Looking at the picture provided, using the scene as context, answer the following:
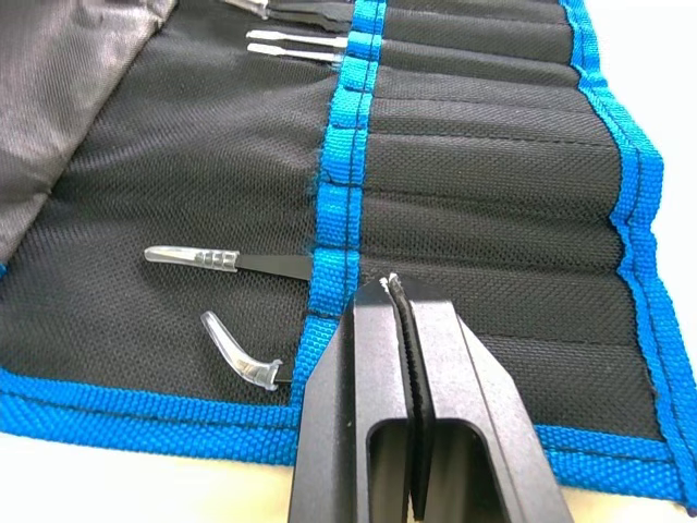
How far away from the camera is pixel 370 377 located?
0.062 metres

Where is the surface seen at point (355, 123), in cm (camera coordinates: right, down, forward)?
(0.2, -4.0, 12.6)

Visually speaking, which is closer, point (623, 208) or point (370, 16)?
point (623, 208)

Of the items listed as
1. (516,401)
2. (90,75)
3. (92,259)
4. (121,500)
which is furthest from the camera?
(90,75)

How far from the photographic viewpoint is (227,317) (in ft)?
0.333

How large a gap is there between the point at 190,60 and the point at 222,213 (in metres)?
0.071

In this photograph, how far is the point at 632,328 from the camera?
101 mm

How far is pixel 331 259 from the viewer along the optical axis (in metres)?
0.107

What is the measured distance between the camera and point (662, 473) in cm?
8.2

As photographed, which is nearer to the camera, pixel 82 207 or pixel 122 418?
pixel 122 418

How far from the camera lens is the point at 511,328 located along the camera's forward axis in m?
0.100

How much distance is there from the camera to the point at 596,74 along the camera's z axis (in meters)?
0.149

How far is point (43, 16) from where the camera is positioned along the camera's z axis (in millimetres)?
135

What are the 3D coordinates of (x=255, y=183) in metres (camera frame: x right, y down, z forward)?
(-0.025, -0.021, 0.116)

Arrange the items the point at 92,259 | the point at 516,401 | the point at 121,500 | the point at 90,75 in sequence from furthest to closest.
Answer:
1. the point at 90,75
2. the point at 92,259
3. the point at 121,500
4. the point at 516,401

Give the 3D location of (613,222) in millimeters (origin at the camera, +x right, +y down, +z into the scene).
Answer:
(71, -10, 112)

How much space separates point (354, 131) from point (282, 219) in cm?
3.5

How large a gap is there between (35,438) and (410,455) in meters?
0.078

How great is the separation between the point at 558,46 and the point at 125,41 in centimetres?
15.7

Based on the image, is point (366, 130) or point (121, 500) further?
point (366, 130)

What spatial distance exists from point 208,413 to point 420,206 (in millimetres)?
71

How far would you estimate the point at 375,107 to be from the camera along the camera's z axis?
0.131m

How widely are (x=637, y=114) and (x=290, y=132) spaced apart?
110mm
